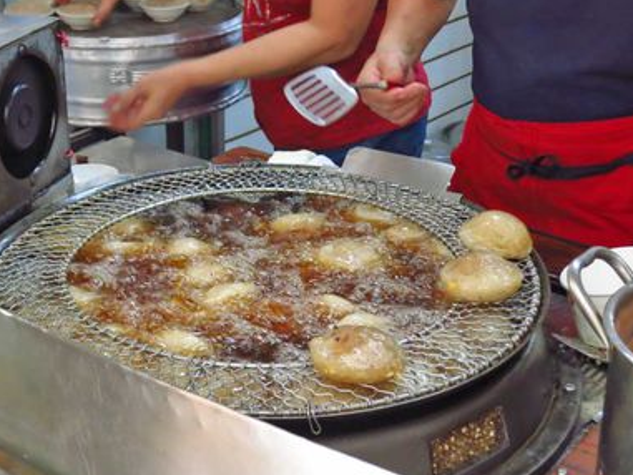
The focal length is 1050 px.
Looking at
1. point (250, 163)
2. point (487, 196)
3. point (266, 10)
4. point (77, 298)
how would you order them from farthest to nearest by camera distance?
1. point (266, 10)
2. point (487, 196)
3. point (250, 163)
4. point (77, 298)

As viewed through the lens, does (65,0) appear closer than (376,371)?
No

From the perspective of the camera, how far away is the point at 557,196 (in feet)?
7.55

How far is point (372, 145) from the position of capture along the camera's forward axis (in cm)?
298

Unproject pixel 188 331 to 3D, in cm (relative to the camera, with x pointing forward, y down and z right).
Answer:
(149, 13, -18)

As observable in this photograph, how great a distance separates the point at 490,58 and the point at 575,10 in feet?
0.79

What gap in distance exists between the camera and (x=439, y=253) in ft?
5.62

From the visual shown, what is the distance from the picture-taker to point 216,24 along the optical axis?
3285mm

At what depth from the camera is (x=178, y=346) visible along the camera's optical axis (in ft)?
4.69

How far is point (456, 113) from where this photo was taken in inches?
258

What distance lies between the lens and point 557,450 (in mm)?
1407

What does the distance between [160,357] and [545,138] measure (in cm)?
122

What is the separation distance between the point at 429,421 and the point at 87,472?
43cm

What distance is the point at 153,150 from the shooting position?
236cm

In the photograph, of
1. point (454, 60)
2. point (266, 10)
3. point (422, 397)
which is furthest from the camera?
point (454, 60)

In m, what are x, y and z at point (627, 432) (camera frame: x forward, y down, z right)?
(1.16, 0.21, 0.34)

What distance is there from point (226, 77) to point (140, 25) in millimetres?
724

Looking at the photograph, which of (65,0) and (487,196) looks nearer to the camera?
(487,196)

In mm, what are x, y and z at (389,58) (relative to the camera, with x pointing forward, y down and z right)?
(2313, -391, 160)

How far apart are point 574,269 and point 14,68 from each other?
957mm

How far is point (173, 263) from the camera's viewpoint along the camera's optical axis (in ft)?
5.50

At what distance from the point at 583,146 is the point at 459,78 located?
4.27m

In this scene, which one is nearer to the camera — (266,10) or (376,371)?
(376,371)
